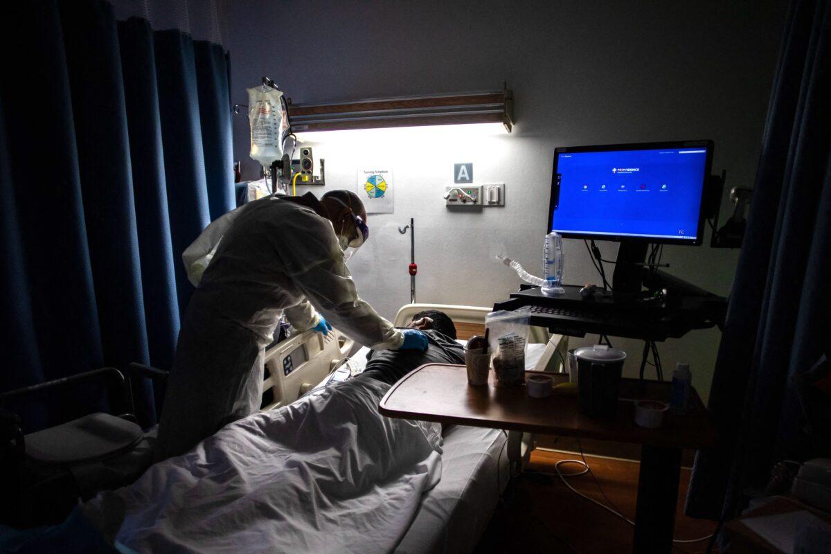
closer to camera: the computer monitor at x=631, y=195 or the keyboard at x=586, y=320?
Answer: The keyboard is closest.
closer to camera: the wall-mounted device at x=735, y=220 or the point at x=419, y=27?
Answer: The wall-mounted device at x=735, y=220 is closest.
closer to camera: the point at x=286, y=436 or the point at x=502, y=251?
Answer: The point at x=286, y=436 is closest.
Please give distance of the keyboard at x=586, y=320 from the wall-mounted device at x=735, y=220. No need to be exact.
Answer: Somewhere around 2 feet.
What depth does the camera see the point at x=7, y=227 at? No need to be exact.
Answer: Close to 6 feet.
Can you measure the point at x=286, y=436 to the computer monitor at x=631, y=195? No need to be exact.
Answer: ~4 feet
